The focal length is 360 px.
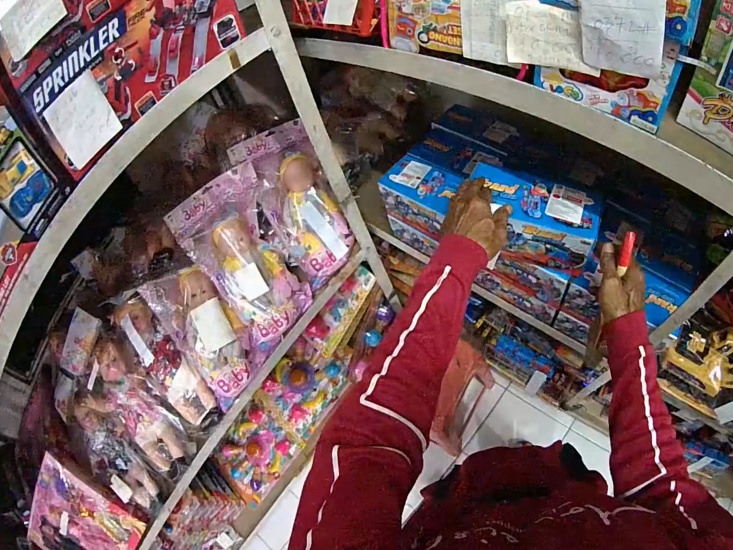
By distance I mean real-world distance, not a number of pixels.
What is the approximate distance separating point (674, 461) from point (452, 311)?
0.316 meters

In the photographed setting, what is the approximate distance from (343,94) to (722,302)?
121.4 cm

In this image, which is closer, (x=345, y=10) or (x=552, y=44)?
(x=552, y=44)

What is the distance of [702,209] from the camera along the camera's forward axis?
0.486 m

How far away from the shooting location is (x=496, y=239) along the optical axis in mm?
413

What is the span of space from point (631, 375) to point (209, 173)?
1113 millimetres

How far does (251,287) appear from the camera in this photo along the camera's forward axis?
0.795 metres

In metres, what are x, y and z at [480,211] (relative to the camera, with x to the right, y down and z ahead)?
(0.136, -0.078, 0.416)

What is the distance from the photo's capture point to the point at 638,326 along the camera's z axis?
323 millimetres

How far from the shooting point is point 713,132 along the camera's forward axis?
0.231 metres

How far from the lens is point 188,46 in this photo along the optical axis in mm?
360

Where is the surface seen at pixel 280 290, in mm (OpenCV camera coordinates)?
(-199, 35, 817)

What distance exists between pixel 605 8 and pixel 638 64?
6.1 centimetres

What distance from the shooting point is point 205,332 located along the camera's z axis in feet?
2.489

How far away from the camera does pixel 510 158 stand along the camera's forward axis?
2.212ft

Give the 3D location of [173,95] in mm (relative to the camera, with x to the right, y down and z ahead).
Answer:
(-271, -227, 388)

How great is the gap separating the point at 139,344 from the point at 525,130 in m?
1.025

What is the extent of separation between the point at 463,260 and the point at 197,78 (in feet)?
1.387

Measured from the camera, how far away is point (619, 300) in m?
0.339
